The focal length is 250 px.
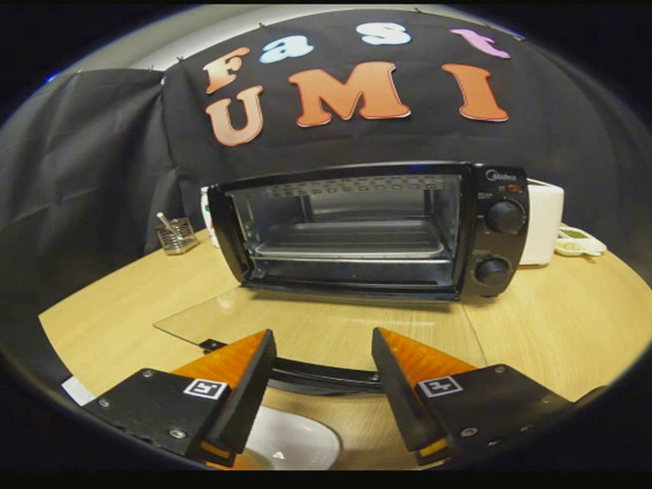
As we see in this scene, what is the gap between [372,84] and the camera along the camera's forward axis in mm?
608

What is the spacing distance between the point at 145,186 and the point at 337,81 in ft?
3.20

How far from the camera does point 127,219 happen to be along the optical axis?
0.82 metres

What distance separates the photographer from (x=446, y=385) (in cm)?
7.1

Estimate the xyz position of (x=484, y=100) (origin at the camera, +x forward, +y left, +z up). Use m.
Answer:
(0.509, -0.500, 0.517)

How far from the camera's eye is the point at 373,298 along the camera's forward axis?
0.29 m

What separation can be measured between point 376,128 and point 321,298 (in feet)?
2.10

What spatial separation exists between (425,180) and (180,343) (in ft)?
1.19

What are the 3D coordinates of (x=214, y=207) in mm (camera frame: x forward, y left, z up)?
(313, 155, 59)

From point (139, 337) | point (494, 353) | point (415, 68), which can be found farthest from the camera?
point (415, 68)

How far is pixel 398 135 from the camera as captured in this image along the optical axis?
0.68 meters

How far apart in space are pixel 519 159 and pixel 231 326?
911 millimetres

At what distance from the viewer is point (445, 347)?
20.6cm

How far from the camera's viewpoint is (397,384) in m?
0.09

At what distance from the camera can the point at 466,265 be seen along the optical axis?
22.7 cm

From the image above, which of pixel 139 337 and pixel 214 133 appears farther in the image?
pixel 214 133
